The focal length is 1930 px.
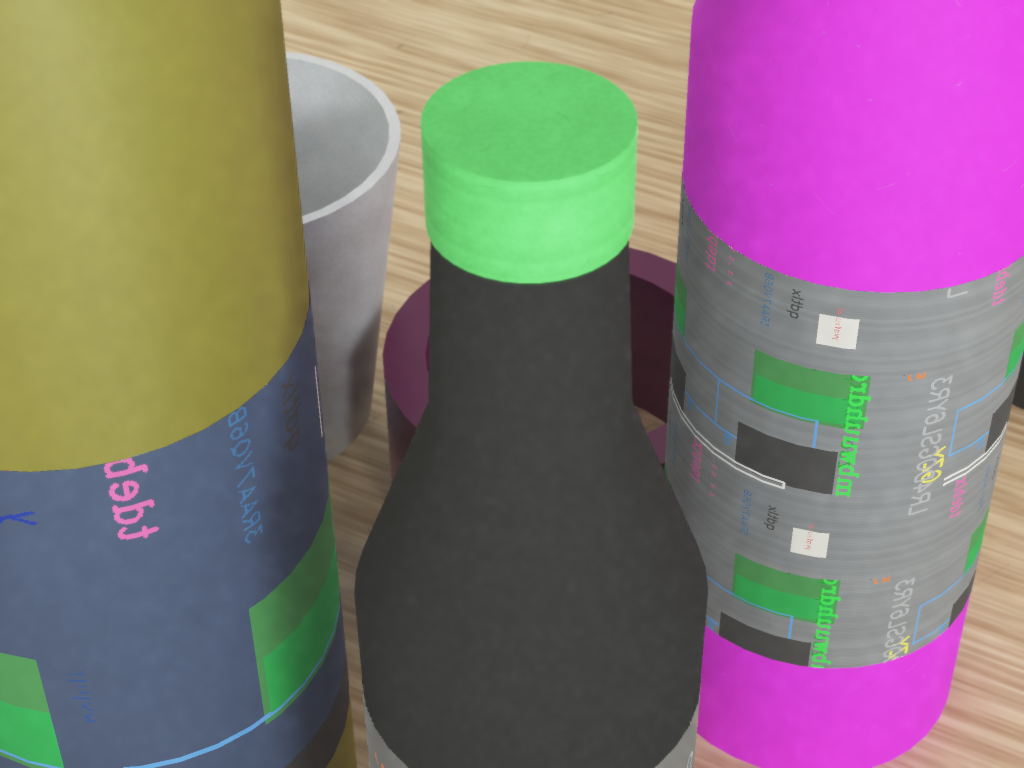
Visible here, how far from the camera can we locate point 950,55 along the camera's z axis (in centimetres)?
34.2

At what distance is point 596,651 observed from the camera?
0.303 meters

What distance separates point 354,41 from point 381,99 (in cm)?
21.2

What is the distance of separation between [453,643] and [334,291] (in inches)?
8.49

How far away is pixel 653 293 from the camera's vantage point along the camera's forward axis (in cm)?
53.9

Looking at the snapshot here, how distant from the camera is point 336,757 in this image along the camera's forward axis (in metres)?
0.428

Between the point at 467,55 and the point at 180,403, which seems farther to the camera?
the point at 467,55

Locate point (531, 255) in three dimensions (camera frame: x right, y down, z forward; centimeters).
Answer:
(0.3, -1.8, 26.3)

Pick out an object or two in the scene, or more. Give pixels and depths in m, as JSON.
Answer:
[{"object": "bottle", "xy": [530, 461], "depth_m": 0.287}]

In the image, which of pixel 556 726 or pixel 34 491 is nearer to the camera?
pixel 556 726

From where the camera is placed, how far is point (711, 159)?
37.6cm

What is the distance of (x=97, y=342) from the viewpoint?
31.2 cm

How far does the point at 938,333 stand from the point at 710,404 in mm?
55

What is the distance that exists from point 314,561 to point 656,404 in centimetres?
19.8

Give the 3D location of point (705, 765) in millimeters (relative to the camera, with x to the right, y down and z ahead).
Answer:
(47, 93, 472)

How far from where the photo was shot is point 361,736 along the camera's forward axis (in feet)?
1.572

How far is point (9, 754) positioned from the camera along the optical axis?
0.385 meters
